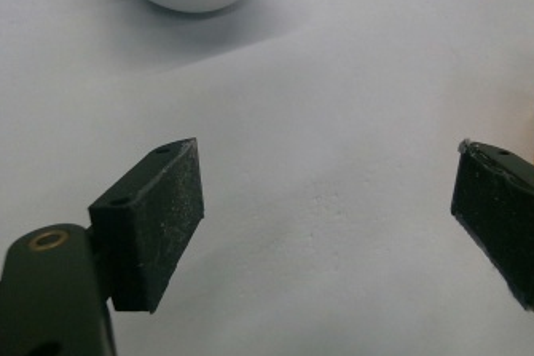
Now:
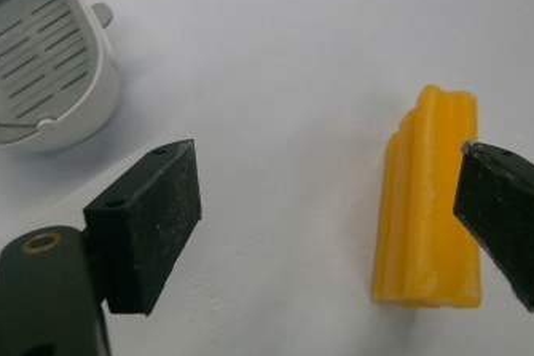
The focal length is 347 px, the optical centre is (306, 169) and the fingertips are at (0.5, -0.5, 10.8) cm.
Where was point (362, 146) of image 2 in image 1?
[513, 95]
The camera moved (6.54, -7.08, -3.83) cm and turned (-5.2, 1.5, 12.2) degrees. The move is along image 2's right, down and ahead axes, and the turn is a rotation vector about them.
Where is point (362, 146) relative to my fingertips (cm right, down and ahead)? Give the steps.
In image 1: (513, 95)
Lens distortion: small
Without the rotation = (513, 95) rotated by (5.2, -1.5, -12.2) degrees = (483, 21)
Shift in y = 21 - 146 = -125 px
Pixels from centre = 21 - 169 = -148 px
Depth = (focal length * move down - pixels from centre * move ahead) / shift = (347 * (-7.08) - (-148) * (-3.83)) / (-125) = (-2456.76 - 566.84) / (-125) = -3023.6 / (-125) = 24.2 cm
Right of the camera = (x - centre x) * depth / focal length = (362 - 306) * 24.2 / 347 = 3.9 cm
Down from the camera = (y - centre y) * depth / focal length = (146 - 169) * 24.2 / 347 = -1.6 cm
Offset = (right, down, depth) - fingertips = (3.9, -1.6, 24.2) - (0.5, -0.5, 10.8) = (3.4, -1.1, 13.4) cm
Would closing now pinch that exact spot? no
